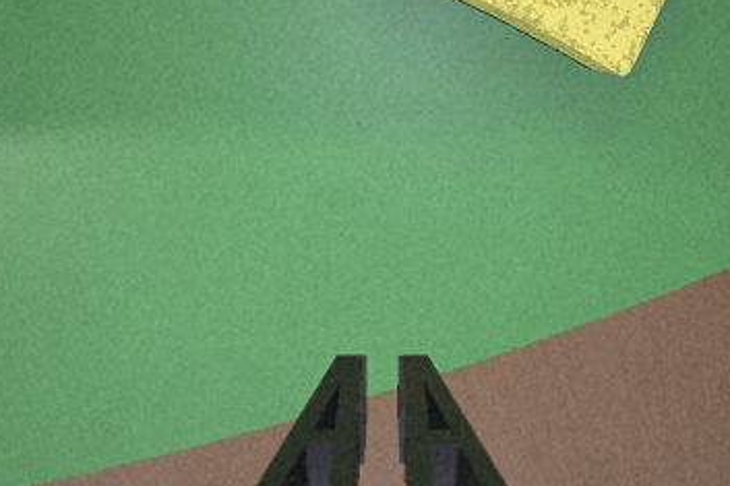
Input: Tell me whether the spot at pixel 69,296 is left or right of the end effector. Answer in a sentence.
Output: It's left for the spot at pixel 69,296.
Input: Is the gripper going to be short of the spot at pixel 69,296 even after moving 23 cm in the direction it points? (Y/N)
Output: N
